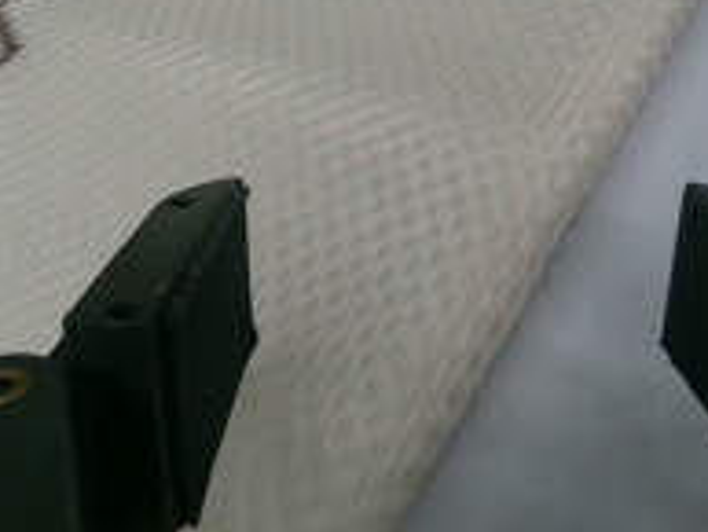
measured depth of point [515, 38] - 16.2 cm.
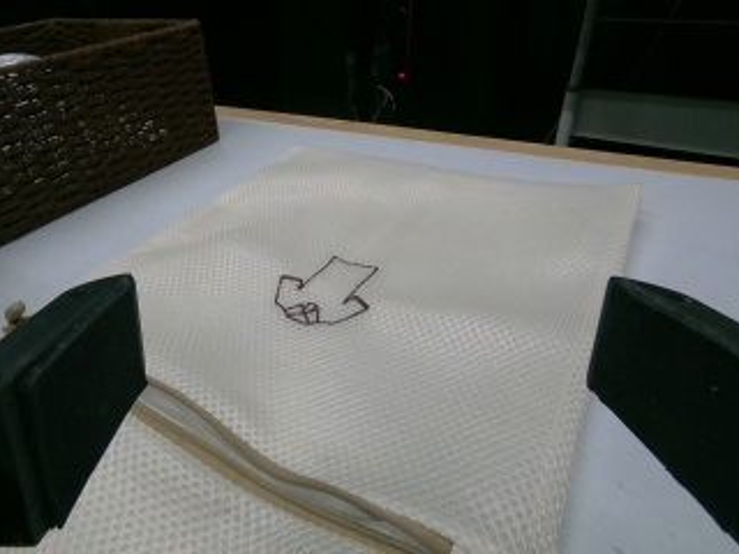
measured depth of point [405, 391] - 23.5 cm.
